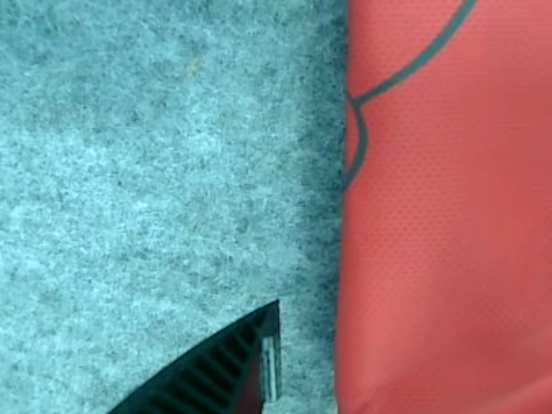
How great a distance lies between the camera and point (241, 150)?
16.1 cm

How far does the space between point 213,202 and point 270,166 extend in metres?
0.018

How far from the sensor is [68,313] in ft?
0.581

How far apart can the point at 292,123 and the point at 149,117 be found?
3.6cm

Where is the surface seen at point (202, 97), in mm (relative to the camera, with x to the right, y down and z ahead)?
(-18, -27, 156)

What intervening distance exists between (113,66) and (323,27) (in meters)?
0.052

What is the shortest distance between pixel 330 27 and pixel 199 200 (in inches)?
2.18

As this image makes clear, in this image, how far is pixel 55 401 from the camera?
18.6cm

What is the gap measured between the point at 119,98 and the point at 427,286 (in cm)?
8.7

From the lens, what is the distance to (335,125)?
0.518 ft

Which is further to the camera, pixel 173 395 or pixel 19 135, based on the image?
pixel 19 135

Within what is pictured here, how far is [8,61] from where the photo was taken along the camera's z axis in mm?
154

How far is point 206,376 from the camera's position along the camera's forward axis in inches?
4.28

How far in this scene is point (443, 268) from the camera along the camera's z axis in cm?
12.7

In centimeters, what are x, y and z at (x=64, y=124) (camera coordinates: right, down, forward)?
(-5.3, -2.1, 15.9)

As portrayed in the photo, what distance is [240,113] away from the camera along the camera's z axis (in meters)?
0.157

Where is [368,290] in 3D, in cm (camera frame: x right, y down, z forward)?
(1.9, 1.8, 12.9)

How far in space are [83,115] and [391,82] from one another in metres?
0.080

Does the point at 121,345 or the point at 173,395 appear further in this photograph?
the point at 121,345

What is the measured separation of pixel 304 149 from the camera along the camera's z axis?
16.0cm
